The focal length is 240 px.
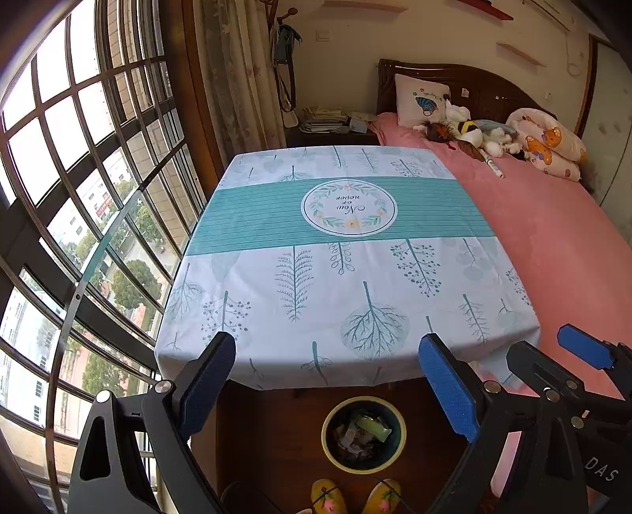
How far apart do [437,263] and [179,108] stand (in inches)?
46.81

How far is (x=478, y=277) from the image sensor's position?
1.381ft

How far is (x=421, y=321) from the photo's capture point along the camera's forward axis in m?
0.372

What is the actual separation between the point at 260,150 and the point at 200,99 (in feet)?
1.520

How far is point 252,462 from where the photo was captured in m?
0.729

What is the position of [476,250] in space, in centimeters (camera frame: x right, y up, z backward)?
(33.5, 3.8, -46.7)

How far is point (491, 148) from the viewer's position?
114.9 centimetres

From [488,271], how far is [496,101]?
6.459ft

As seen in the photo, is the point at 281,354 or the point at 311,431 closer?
the point at 281,354

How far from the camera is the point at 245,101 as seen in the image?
1012mm

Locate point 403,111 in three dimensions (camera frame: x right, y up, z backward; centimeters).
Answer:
(52.1, 103.6, -132.6)

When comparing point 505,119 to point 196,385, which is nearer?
point 196,385

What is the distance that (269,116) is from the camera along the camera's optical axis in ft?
3.879

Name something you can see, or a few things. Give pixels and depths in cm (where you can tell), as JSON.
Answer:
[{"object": "counter", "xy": [355, 285], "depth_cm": 42.3}, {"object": "gridded window", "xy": [79, 221]}, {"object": "pink bed", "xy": [553, 237]}, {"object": "cloth-covered table", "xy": [339, 269], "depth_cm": 44.6}]

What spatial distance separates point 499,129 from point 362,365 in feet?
6.258

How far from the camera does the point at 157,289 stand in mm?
748

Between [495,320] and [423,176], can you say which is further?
[423,176]

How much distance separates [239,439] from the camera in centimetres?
79.3
